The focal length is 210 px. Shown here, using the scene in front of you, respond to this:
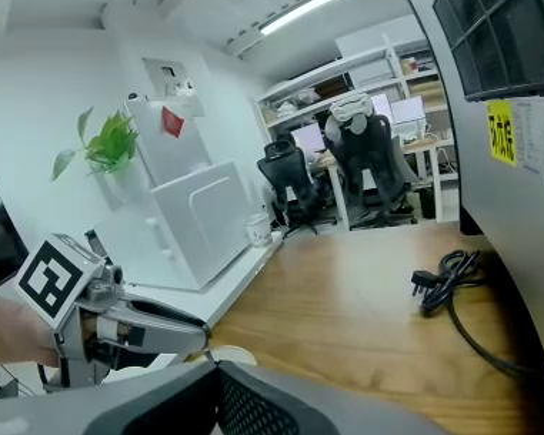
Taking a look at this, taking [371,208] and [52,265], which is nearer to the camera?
[52,265]

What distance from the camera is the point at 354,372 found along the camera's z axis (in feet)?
0.723

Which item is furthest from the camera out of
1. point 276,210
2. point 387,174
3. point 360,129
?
point 276,210

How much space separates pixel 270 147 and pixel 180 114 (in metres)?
1.228

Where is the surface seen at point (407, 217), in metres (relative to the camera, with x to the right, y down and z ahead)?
(1.384, -0.040, 2.147)

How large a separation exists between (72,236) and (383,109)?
2.987 metres

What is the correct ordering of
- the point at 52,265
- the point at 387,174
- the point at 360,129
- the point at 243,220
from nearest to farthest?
the point at 52,265
the point at 243,220
the point at 360,129
the point at 387,174

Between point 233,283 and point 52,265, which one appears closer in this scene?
point 52,265

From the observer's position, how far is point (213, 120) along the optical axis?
85.27 inches

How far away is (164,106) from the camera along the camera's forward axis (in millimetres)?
1106

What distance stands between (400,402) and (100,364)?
31.3cm

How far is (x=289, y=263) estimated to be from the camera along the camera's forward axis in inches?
21.11

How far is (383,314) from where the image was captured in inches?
11.76

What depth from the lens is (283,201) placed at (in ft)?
8.312

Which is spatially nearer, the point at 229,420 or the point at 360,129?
the point at 229,420

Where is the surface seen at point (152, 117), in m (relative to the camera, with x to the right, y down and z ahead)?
(-0.603, -0.560, 1.014)

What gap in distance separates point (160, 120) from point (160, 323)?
1.202 metres

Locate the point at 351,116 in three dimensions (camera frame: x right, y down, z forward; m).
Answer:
(0.573, -0.715, 1.518)

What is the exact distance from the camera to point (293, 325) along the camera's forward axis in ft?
1.075

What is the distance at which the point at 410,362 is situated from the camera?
0.211 metres

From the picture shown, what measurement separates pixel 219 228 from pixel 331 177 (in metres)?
2.072

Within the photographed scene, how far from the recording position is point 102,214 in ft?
3.649

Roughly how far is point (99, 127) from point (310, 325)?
1.692 m
